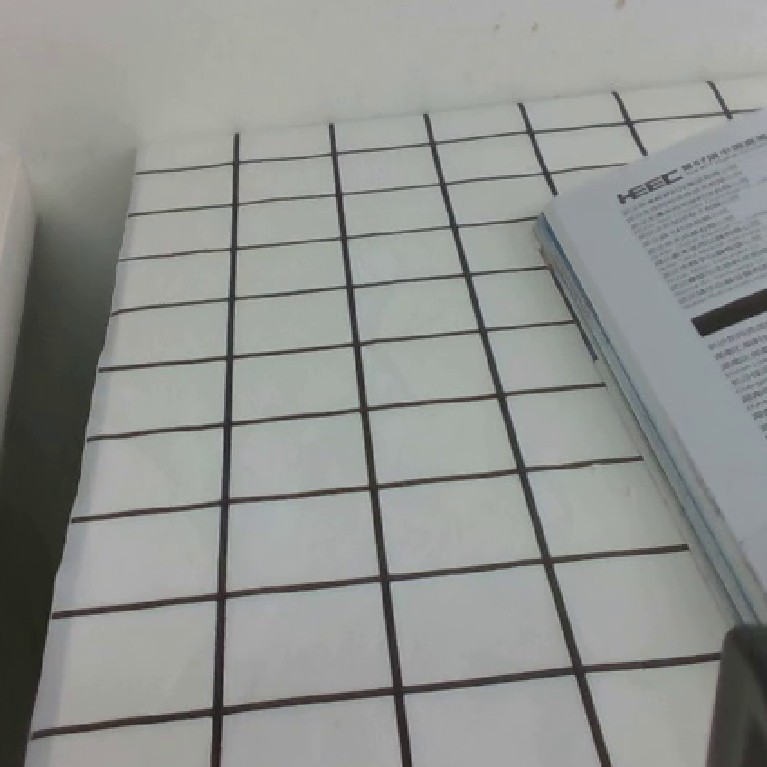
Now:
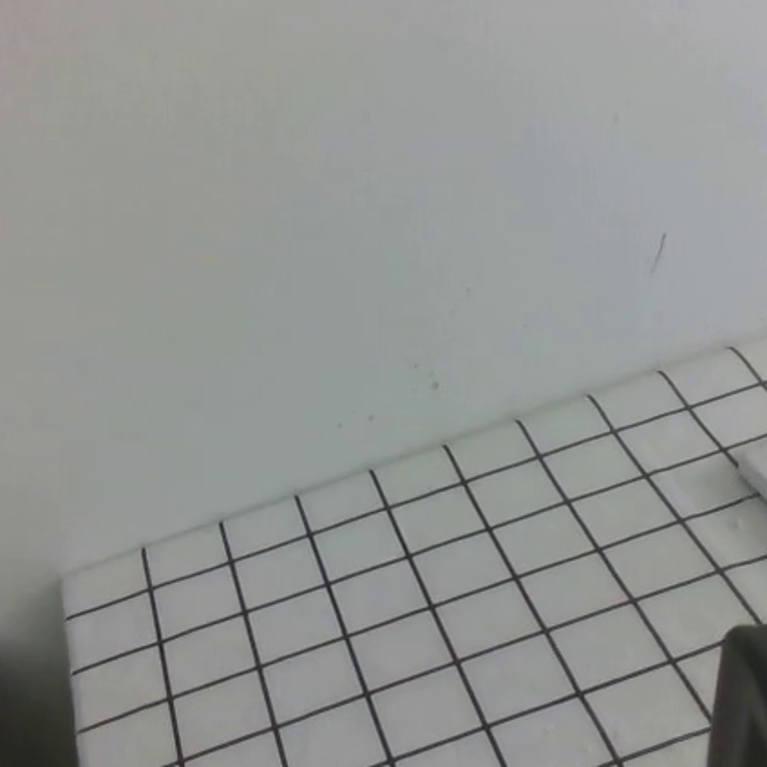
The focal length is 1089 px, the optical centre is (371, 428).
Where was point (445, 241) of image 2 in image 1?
out of view
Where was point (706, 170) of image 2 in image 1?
out of view
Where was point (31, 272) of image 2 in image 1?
out of view
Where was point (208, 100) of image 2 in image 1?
out of view
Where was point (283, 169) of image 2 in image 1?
out of view
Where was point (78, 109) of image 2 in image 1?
out of view
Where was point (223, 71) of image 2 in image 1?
out of view
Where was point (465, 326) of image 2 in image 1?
out of view
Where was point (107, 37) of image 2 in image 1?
out of view
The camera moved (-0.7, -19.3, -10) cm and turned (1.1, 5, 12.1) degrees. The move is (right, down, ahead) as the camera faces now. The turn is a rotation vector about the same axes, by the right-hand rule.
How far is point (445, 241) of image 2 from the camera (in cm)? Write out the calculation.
Match in image 1: out of view, so can't triangulate
Depth by eye ≈ 59.1 cm
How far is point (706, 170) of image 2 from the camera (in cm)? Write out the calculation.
Match in image 1: out of view, so can't triangulate
Depth by eye ≈ 61.5 cm
